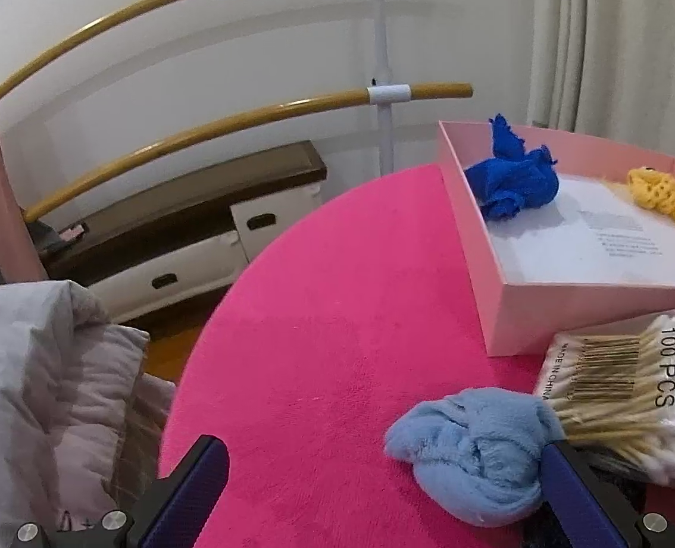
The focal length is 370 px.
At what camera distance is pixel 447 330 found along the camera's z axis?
22.6 centimetres

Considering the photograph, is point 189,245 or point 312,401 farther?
point 189,245

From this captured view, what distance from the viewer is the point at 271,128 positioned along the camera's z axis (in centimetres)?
142.4

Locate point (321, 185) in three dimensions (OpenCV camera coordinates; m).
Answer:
(-0.059, -0.298, 1.252)

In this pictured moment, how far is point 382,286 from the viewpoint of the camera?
0.876 feet

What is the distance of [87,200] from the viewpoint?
133.9 cm

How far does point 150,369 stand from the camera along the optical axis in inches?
49.86

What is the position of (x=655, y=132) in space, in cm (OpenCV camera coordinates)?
(103.5, -54.9, 87.3)

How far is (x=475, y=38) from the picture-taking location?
134.4 centimetres

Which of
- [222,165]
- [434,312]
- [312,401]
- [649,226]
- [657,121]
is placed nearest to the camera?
[312,401]

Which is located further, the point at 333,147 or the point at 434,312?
the point at 333,147

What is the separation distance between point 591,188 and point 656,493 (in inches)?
13.47

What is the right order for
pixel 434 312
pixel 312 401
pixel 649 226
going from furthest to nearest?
pixel 649 226 > pixel 434 312 > pixel 312 401

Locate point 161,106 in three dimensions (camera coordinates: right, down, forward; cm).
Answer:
(-68.4, -66.3, 123.9)

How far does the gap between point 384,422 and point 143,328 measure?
147.9 cm

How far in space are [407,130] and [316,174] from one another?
60.6 cm

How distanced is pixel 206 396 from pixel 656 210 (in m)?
0.456

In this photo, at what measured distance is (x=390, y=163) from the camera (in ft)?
4.306

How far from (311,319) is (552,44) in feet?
5.199

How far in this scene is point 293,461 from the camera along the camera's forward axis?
0.175 metres

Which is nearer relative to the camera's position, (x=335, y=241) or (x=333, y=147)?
(x=335, y=241)

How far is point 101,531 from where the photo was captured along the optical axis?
58 mm

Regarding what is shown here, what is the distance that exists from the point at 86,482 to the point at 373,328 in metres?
0.433
